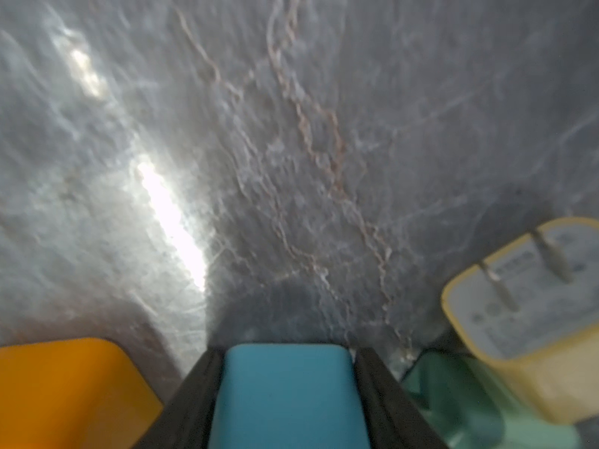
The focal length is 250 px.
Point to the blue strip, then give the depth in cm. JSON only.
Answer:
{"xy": [289, 396], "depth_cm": 8.1}

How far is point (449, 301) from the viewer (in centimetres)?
8.2

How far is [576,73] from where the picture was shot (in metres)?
0.058

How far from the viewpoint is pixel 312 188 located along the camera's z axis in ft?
0.212

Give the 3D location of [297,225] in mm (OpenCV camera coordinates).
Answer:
(-1, 0, 70)

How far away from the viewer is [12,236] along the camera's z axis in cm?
6.2

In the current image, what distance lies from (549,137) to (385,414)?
0.076 meters

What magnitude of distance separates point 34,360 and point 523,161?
0.156 m

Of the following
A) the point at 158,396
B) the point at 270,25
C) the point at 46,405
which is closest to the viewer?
the point at 270,25

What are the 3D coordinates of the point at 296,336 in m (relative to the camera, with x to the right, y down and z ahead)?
(-0.002, 0.039, 0.094)

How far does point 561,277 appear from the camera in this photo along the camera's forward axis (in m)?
0.067

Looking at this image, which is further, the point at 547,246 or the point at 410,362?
the point at 410,362

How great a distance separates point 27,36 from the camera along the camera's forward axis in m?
0.043

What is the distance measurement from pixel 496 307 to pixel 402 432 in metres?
0.040

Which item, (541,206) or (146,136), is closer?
(146,136)

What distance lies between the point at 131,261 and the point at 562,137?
116 mm

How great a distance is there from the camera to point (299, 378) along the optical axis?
0.085 metres

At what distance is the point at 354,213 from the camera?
0.229 ft
